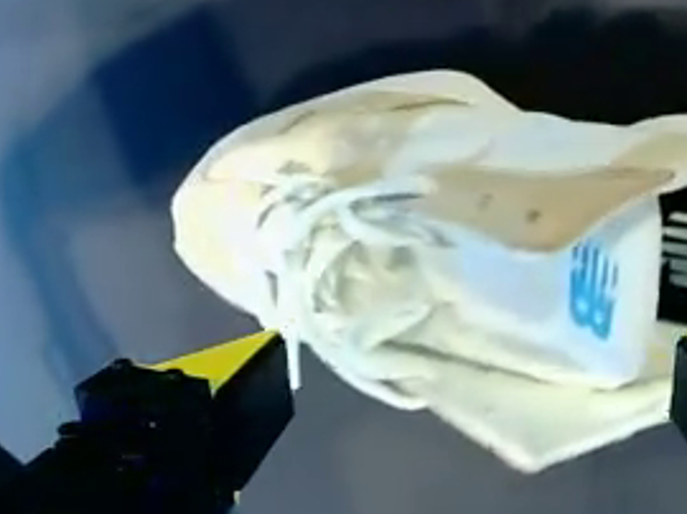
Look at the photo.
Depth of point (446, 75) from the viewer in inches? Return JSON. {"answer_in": 8.3}
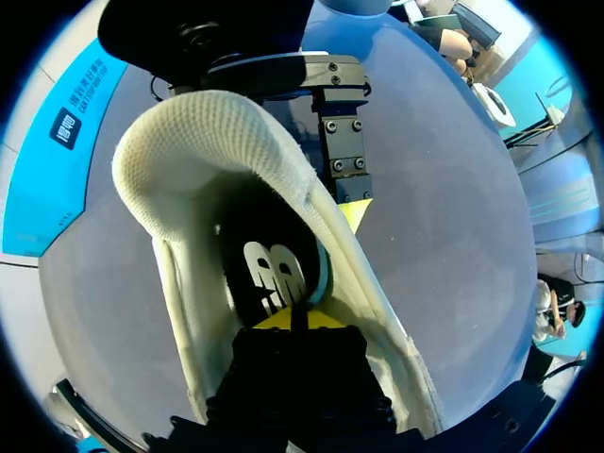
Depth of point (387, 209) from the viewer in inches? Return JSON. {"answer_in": 5.9}
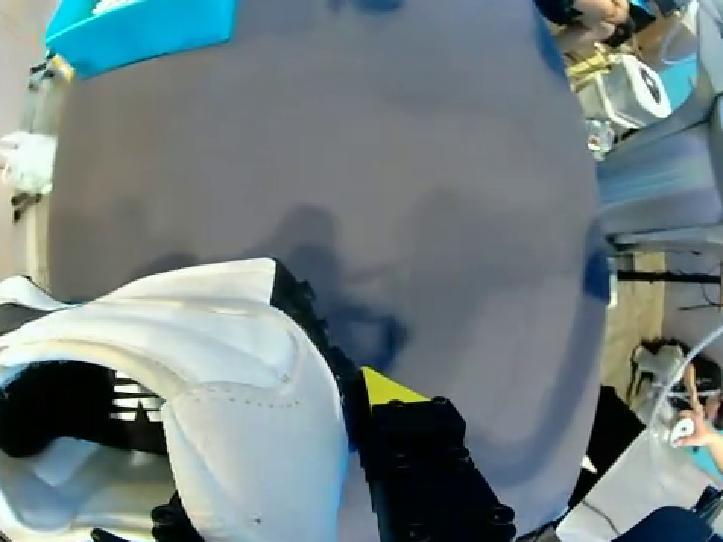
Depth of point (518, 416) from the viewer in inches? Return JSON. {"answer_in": 17.9}
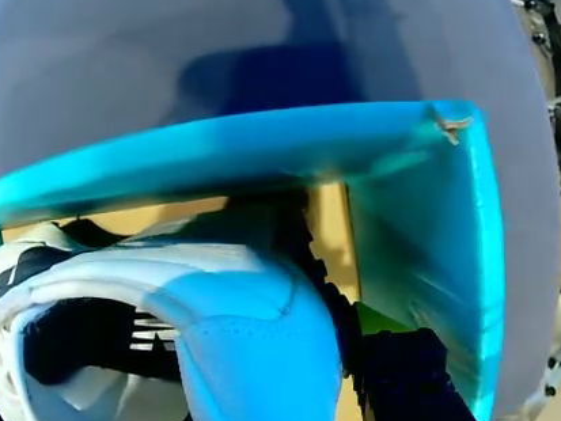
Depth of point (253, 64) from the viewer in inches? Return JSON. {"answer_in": 7.5}
